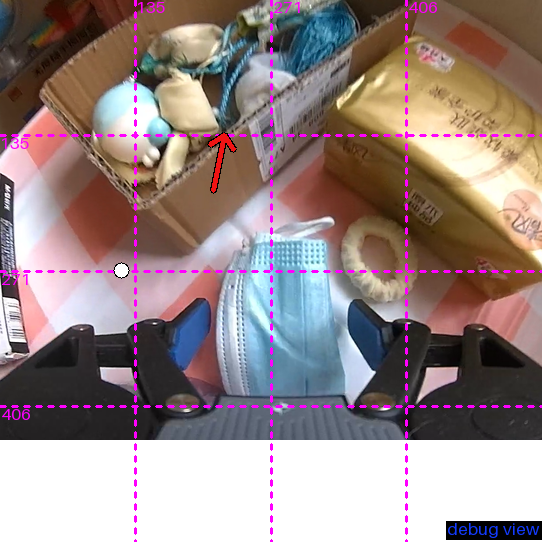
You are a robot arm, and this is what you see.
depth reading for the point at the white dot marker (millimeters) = 193
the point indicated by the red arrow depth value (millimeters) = 135
